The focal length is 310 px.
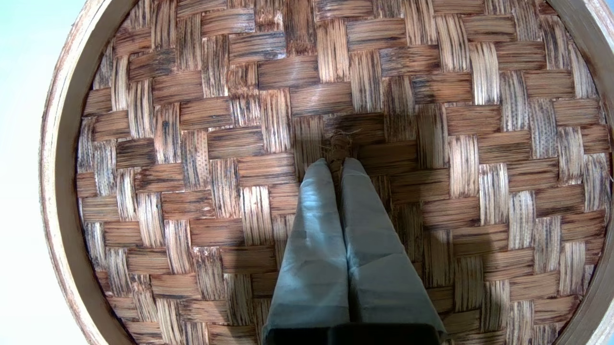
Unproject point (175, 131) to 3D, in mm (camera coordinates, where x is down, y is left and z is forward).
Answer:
(-21, 66, 153)

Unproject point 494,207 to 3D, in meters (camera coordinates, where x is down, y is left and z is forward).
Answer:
(0.016, -0.089, 0.146)

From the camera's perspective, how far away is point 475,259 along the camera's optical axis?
0.492ft

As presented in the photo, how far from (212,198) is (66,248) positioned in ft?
0.272

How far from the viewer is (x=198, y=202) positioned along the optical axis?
0.156 metres

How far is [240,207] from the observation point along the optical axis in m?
0.154

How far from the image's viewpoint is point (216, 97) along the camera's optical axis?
15.0 cm

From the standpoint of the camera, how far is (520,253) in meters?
0.147

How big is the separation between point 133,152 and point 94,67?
0.047 metres

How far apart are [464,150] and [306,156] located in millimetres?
74

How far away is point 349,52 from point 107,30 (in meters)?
0.119

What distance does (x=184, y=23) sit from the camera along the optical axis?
148 millimetres

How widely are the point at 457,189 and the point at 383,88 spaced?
59mm

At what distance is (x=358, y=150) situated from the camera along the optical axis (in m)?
0.147

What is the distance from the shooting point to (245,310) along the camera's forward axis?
0.160 m

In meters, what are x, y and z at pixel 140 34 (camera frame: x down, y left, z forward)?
(-0.069, 0.083, 0.152)

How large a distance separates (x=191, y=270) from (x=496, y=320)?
0.515 feet

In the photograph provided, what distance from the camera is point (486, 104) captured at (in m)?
0.141
